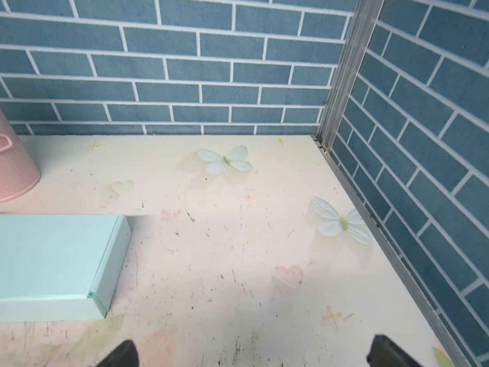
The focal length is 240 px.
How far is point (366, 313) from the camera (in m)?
0.293
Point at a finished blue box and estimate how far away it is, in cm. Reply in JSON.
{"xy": [27, 267], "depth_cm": 24.3}
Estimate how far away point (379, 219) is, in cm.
45.9
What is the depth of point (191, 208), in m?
0.378
